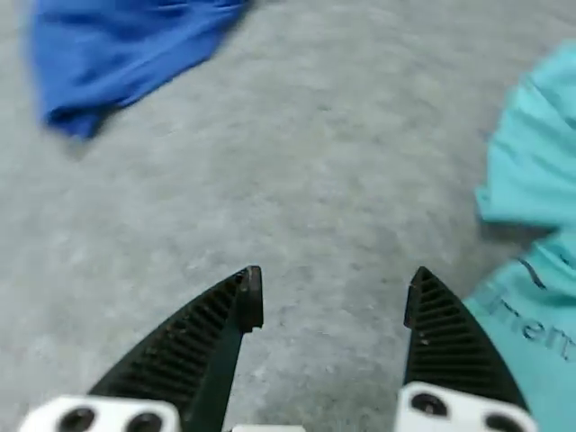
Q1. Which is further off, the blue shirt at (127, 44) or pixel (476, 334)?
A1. The blue shirt at (127, 44).

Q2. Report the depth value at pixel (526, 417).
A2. 0.070 meters.

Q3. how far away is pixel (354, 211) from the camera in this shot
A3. 0.264 meters.

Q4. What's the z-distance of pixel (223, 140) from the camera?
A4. 0.275 meters.

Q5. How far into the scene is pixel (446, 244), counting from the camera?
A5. 0.258 meters.

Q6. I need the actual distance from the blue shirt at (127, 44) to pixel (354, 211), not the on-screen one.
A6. 0.197 meters.

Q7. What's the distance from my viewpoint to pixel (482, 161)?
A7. 0.266 meters.

